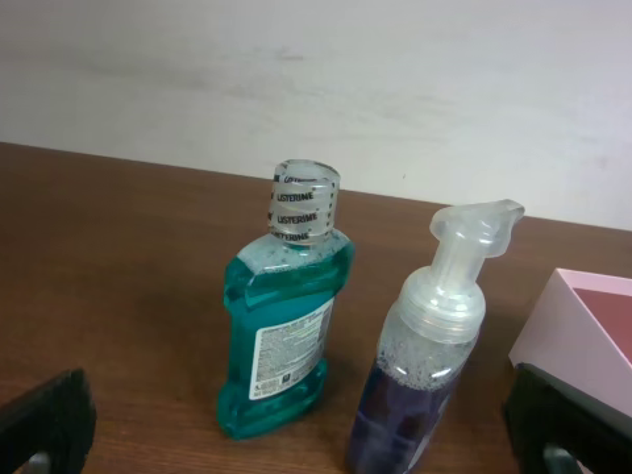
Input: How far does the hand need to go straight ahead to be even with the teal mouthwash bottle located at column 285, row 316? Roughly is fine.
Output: around 4 in
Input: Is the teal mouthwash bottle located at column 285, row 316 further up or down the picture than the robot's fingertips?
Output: up
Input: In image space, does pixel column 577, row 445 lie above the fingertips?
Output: no
